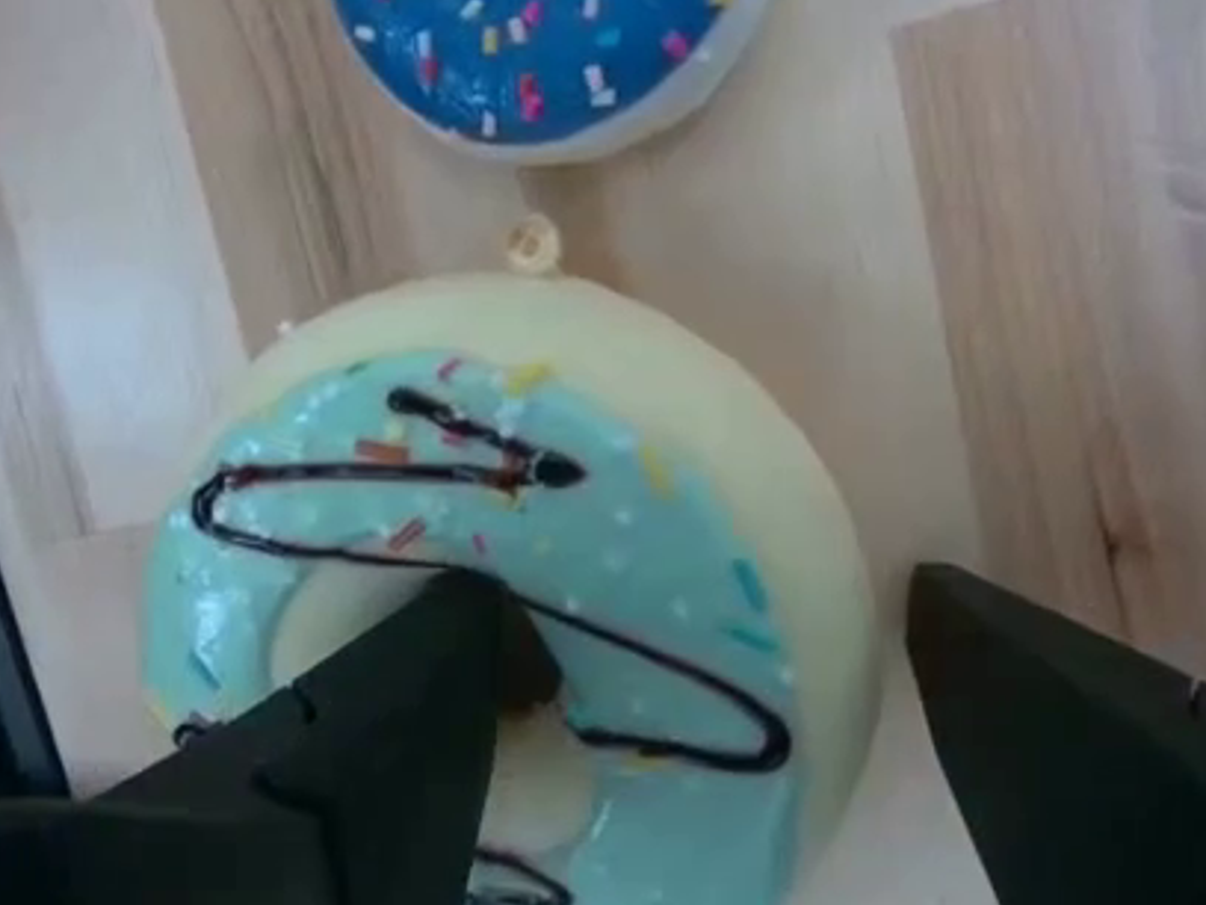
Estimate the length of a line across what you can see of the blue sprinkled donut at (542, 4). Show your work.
True size ≈ 4.1 cm
Edge pixels: (344, 31), (755, 31)
Size in the image = 755 - 344 = 411 px
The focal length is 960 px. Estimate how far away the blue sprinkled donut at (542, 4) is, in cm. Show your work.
Distance from the camera = focal length * true size / size in the image = 960 * 4.1 / 411 = 9.6 cm
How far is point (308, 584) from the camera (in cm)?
9.5
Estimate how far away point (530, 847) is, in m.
0.095
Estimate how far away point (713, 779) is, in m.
0.088
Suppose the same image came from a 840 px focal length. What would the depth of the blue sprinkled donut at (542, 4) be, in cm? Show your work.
Distance from the camera = focal length * true size / size in the image = 840 * 4.1 / 411 = 8.4 cm
